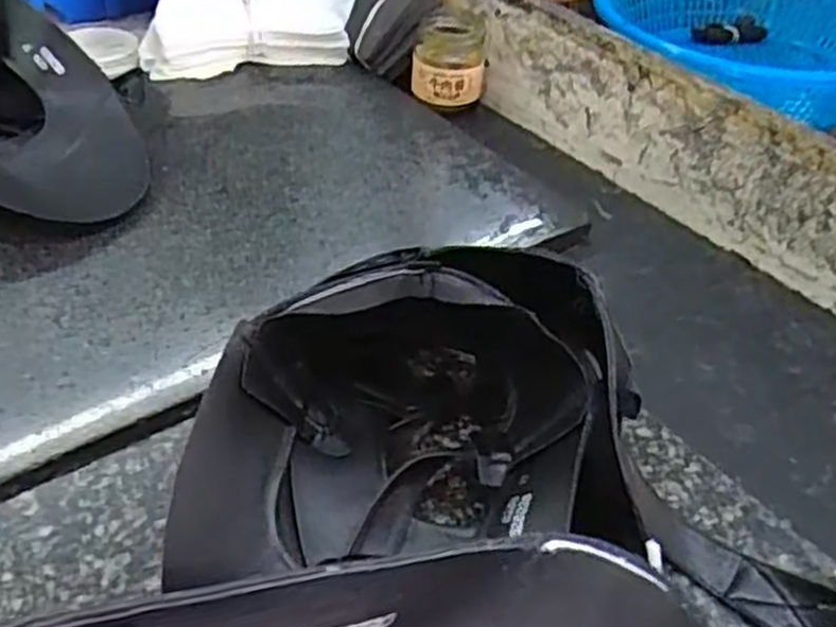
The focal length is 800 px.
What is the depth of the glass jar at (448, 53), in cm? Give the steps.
Endpoints: (448, 8), (448, 111)
Actual size ~ 8.5 cm
Size in pixels = 111 - 8 = 103 px
Depth = focal length * actual size / size in pixels = 800 * 8.5 / 103 = 66.0 cm
